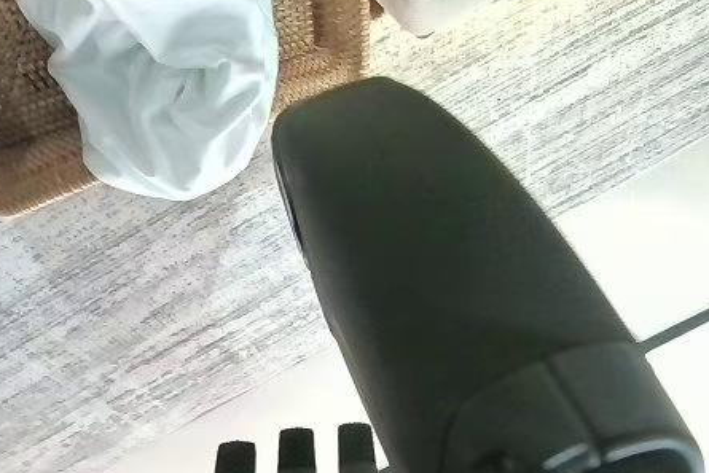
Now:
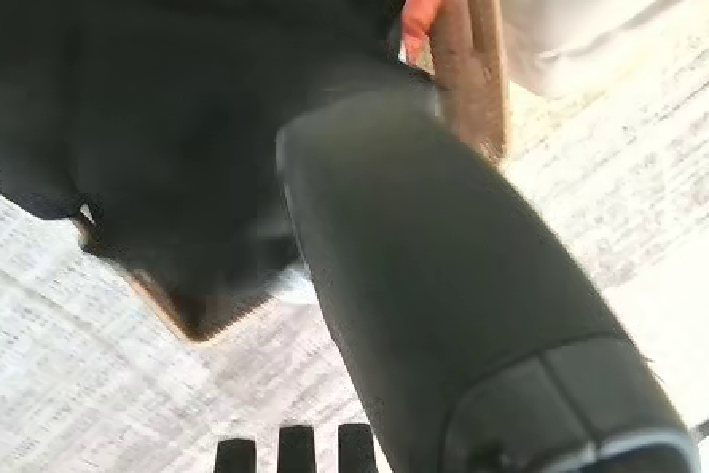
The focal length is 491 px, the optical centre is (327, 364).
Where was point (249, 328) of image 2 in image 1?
[92, 225]
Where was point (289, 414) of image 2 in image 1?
[140, 331]
